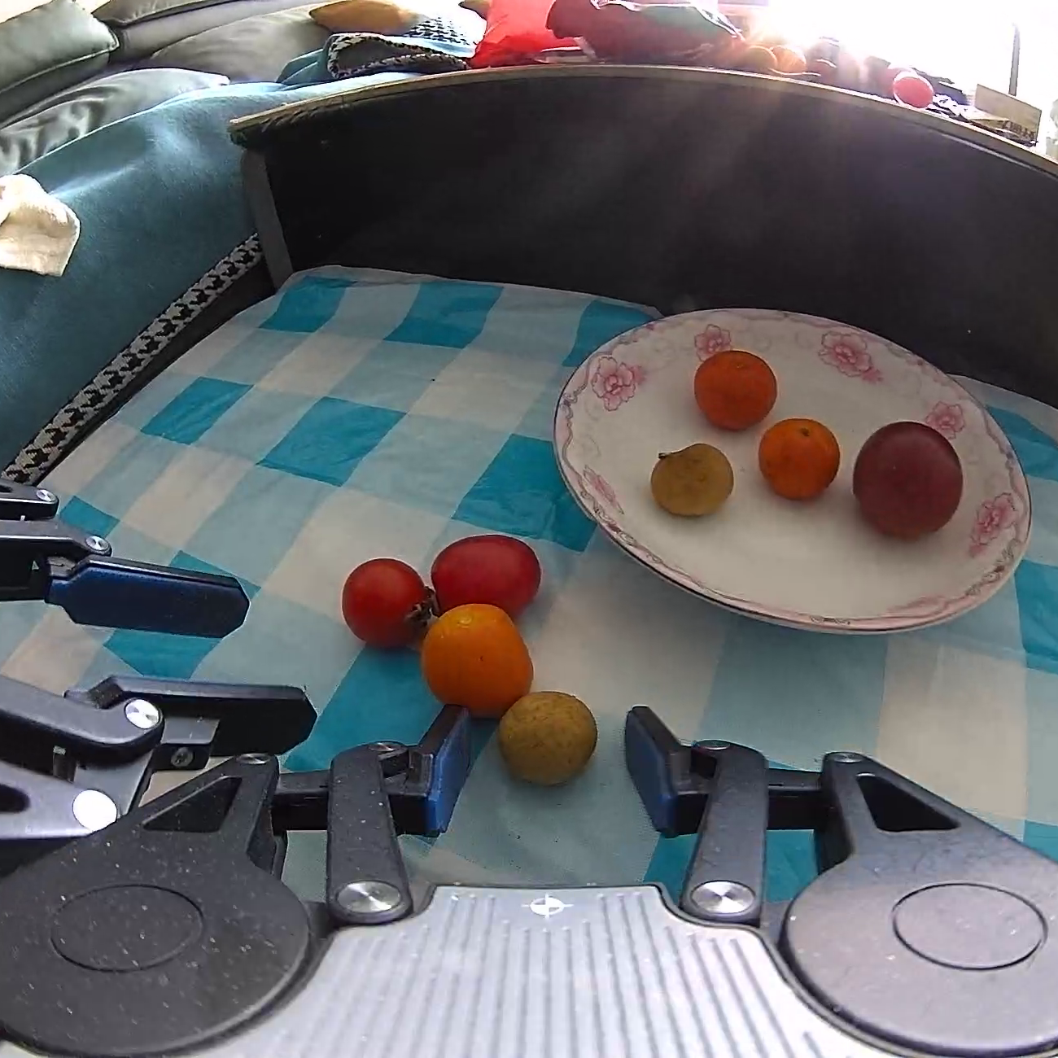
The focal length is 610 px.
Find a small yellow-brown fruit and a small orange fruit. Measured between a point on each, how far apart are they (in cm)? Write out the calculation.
Small yellow-brown fruit: at (549, 729), depth ≈ 15.0 cm
Small orange fruit: at (477, 662), depth ≈ 15.9 cm
Gap in the image plane ≈ 2.5 cm
Depth gap = 15.9 - 15.0 = 0.9 cm
Straight-line distance = √(gap in the image plane² + depth gap²) = √(2.5² + 0.9²) = 2.7 cm
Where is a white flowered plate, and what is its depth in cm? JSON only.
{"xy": [767, 556], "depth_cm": 19.7}
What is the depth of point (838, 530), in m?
0.200
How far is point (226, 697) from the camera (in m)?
0.120
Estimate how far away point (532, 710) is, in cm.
15.3
